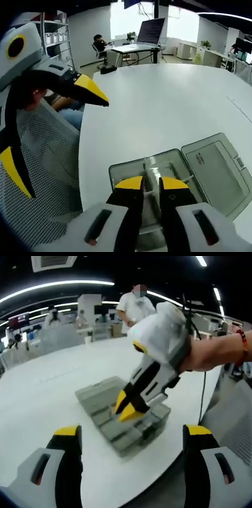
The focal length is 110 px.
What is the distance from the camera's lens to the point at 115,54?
1976mm

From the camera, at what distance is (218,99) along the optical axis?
0.32 m

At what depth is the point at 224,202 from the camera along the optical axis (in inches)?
3.48

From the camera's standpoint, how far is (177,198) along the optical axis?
0.207ft

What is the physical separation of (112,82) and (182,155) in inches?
17.00

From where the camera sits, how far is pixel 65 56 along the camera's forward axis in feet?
7.73

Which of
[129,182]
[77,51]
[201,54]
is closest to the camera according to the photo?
[129,182]

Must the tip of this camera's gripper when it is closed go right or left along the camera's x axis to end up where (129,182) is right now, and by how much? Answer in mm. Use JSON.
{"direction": "left", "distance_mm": 34}

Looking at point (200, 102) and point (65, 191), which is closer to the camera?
point (65, 191)

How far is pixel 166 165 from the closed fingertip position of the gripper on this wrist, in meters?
0.04

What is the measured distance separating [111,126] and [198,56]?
4.28 metres

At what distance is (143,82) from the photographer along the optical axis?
44.0 cm

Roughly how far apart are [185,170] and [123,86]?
0.38 meters

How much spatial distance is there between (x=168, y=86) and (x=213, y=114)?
0.21 m

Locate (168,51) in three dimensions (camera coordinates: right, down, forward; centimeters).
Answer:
(161.6, -322.1, 368.3)

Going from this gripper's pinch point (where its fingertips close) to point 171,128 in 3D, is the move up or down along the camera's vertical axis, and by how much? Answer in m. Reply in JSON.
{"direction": "up", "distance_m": 0.052}

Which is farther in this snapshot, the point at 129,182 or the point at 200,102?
the point at 200,102

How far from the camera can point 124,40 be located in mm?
2004

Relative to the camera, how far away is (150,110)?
306mm

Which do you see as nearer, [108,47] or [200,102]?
[200,102]

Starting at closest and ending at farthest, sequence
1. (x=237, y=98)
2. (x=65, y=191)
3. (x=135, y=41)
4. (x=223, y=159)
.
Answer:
(x=223, y=159), (x=65, y=191), (x=237, y=98), (x=135, y=41)

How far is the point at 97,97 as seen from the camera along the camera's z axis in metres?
0.12

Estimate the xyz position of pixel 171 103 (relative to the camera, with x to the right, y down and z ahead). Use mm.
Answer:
(139, -71, 320)

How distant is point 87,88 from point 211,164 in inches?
8.78

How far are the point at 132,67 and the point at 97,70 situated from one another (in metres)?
3.18

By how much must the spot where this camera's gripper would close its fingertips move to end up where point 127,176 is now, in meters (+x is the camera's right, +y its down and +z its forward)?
(-0.035, 0.014, 0.025)

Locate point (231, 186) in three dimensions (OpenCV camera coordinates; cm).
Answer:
(17.7, 10.8, 10.4)
